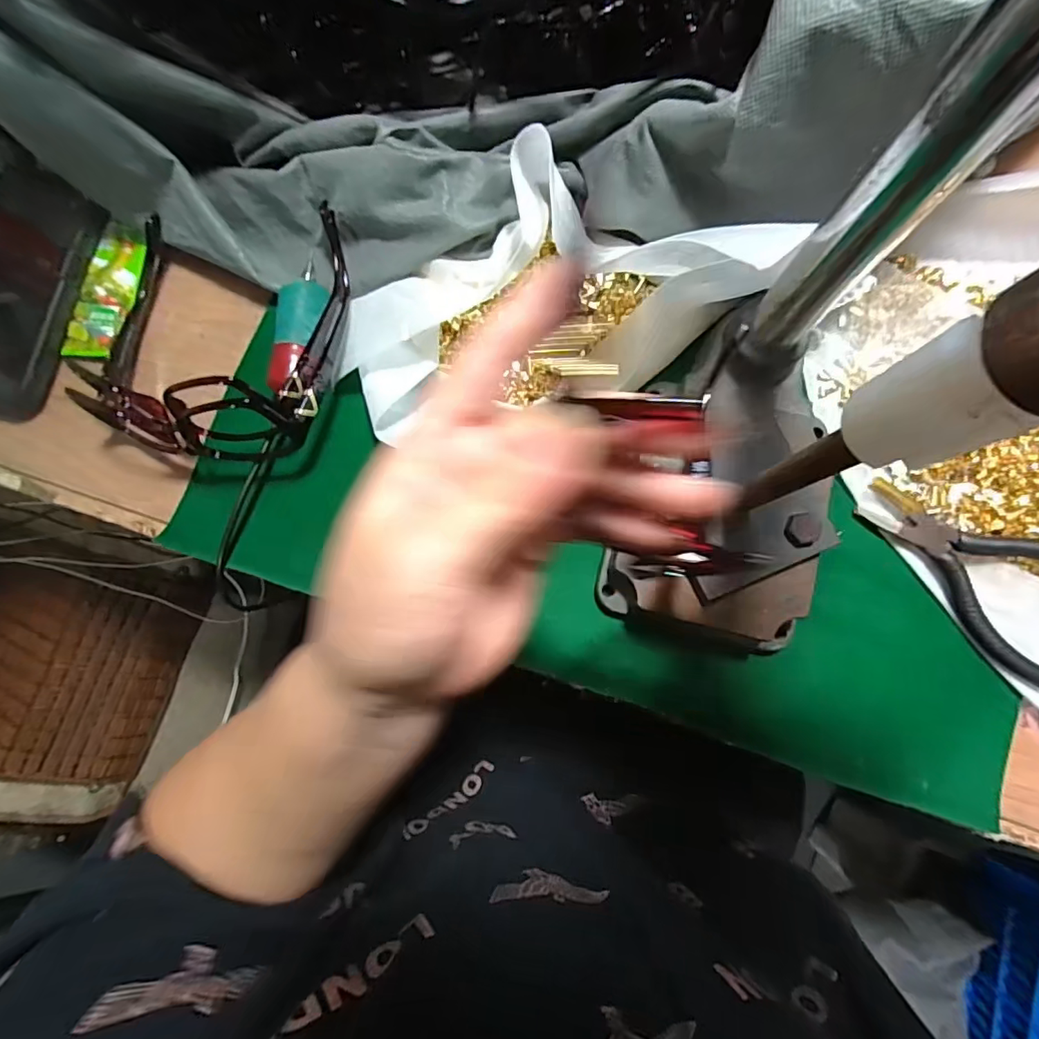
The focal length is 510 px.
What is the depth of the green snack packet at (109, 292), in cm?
34.8
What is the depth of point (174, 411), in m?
0.287
